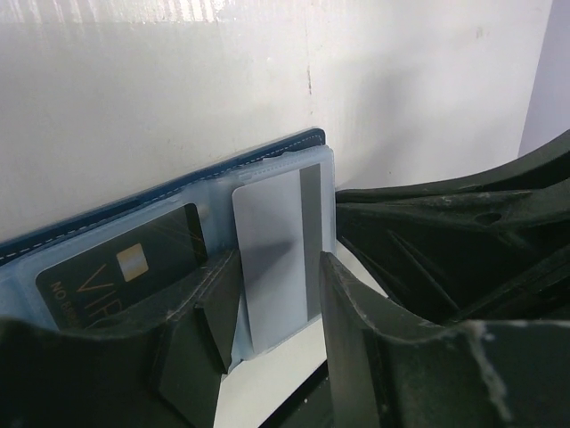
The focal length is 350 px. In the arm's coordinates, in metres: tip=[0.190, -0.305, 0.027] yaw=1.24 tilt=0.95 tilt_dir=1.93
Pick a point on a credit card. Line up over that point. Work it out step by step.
Credit card: pixel (108, 278)
Spot straight below the gripper: (267, 250)
Offset right in the image ≈ -0.064 m
Offset up in the image ≈ 0.010 m, after correcting for the viewing angle (in raw pixels, the point is below the landing spot)
Image right, in the arm's axes = (cos(yaw), sin(yaw)) = (cos(1.24), sin(1.24)) = (0.325, 0.946)
Image up, in the arm's axes = (-sin(yaw), cos(yaw)) = (-0.946, 0.325)
Move = offset right × image right + offset up × image up = -0.064 × (0.325, 0.946) + 0.010 × (-0.946, 0.325) = (-0.030, -0.057) m
Target = tip + move = (0.190, -0.305) + (-0.030, -0.057) = (0.160, -0.362) m
Length of the move = √((-0.030)² + (-0.057)²) = 0.064 m
Lined up before the move (within 0.02 m)? 0.064 ≥ 0.02, so no
